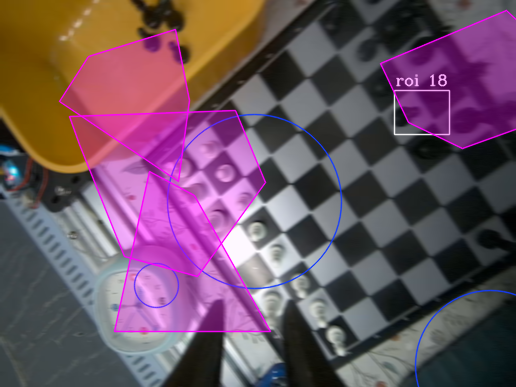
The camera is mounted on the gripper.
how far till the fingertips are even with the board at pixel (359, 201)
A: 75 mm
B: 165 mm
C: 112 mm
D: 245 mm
C
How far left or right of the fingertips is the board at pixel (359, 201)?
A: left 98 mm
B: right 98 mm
B
